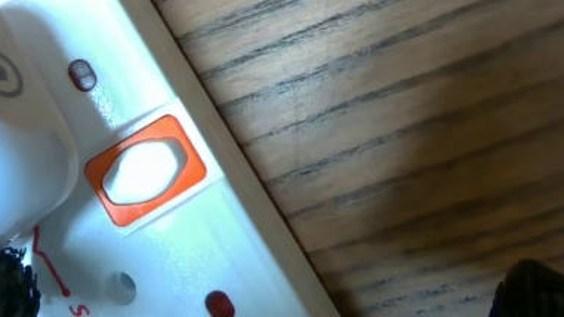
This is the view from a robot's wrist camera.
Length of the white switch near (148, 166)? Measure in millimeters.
about 18 mm
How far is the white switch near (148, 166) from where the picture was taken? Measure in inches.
about 3.8 in
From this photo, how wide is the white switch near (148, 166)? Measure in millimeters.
about 11 mm
